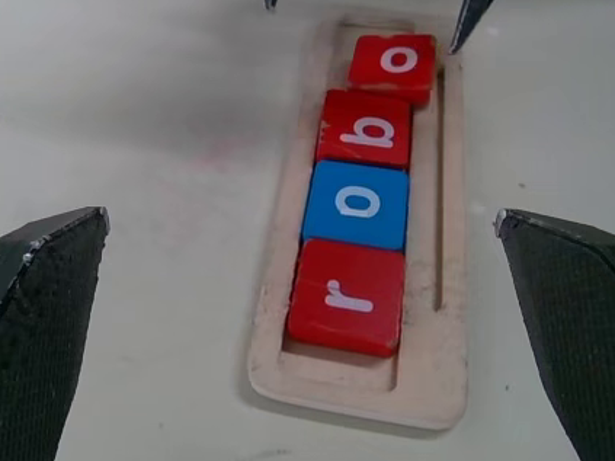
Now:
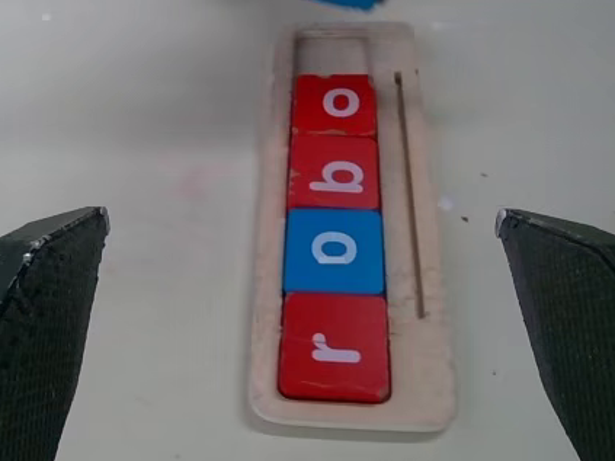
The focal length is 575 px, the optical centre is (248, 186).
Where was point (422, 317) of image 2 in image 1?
[438, 309]
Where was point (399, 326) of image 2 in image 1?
[412, 315]
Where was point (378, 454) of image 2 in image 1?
[376, 444]
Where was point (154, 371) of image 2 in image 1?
[154, 330]
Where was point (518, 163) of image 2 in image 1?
[557, 169]
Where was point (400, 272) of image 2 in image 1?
[421, 262]
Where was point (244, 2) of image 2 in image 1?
out of view
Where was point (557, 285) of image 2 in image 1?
on the gripper
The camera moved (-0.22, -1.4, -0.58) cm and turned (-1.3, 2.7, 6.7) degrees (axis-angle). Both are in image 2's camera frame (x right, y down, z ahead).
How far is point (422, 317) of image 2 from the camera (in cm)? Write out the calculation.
In image 1: (438, 309)
Lens distortion: small
With the camera's turn undone = (438, 309) rotated by (1.3, -2.7, -6.7) degrees = (420, 273)
Shift in y = 273 - 317 = -44 px
Pixels from centre = 273 - 186 = 87 px
Depth = (focal length * move down - pixels from centre * move ahead) / shift = (575 * (-1.4) - 87 * (-0.58)) / (-44) = (-805 - (-50.46)) / (-44) = -754.54 / (-44) = 17.1 cm
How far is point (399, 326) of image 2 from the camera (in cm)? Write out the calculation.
In image 1: (412, 315)
Lens distortion: small
With the camera's turn undone = (412, 315) rotated by (1.3, -2.7, -6.7) degrees = (395, 282)
Shift in y = 282 - 326 = -44 px
Pixels from centre = 282 - 186 = 96 px
Depth = (focal length * move down - pixels from centre * move ahead) / shift = (575 * (-1.4) - 96 * (-0.58)) / (-44) = (-805 - (-55.68)) / (-44) = -749.32 / (-44) = 17.0 cm
